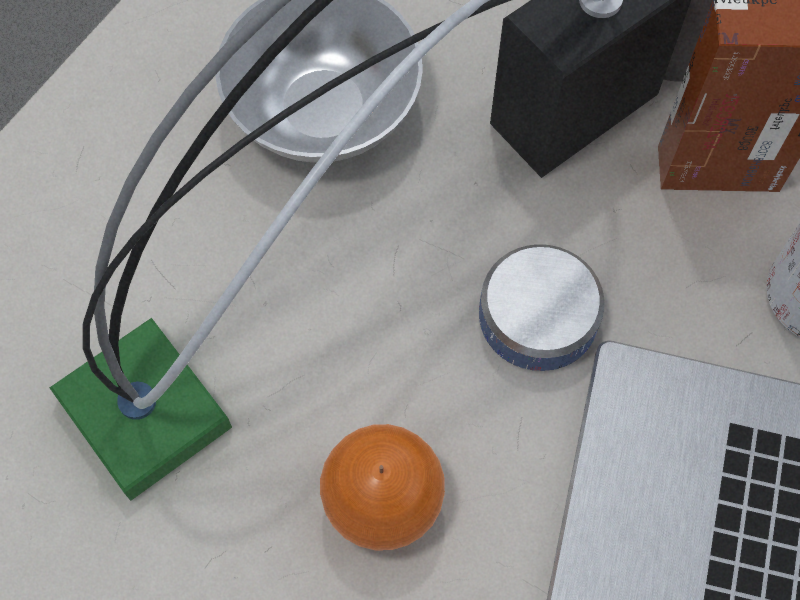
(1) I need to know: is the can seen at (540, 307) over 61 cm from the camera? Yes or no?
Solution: Yes.
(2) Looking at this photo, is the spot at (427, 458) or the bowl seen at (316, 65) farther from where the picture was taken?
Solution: The bowl seen at (316, 65).
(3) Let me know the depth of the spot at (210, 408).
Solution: 82.0 cm.
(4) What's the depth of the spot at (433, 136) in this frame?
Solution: 93.2 cm.
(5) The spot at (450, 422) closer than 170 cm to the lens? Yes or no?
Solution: Yes.
